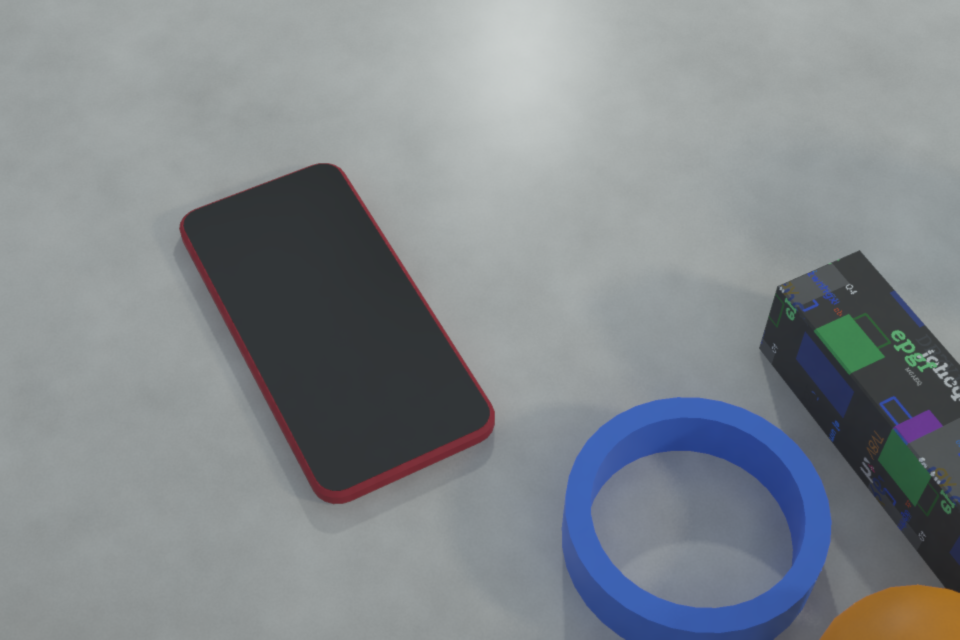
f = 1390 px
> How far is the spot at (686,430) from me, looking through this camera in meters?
0.522 metres
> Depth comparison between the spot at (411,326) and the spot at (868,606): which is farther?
The spot at (411,326)
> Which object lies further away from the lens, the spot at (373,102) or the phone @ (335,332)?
The spot at (373,102)
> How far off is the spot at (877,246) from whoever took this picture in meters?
0.594 metres
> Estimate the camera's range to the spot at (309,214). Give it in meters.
0.592 metres
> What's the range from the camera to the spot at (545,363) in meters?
0.558 metres
